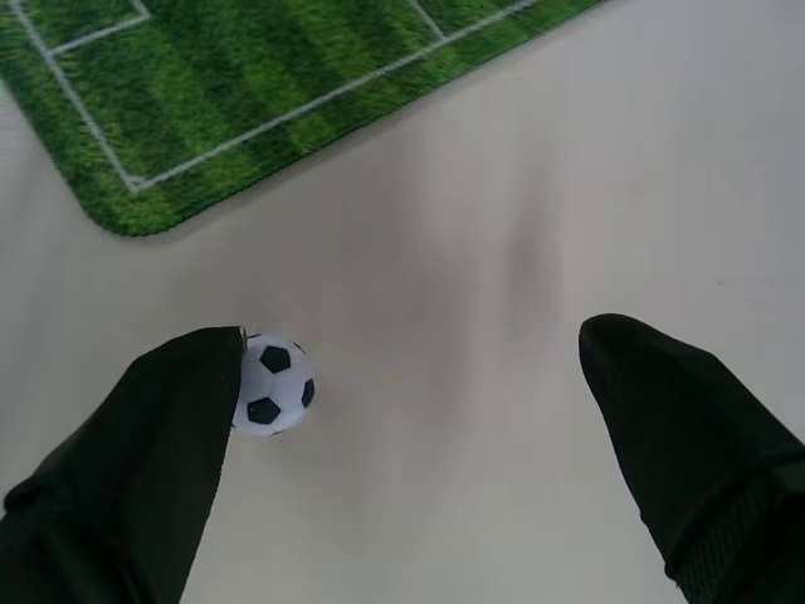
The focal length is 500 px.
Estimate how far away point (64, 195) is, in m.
0.13
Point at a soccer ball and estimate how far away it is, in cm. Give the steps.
Pixel: (273, 384)
Opposite edges: (269, 436), (284, 340)
Apparent size = sqrt((284 - 269)**2 + (436 - 340)**2) = 97 px
True size ~ 2.0 cm
Distance = focal length * true size / apparent size = 500 * 2.0 / 97 = 10.3 cm
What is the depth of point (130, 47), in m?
0.14
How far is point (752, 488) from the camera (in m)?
0.06
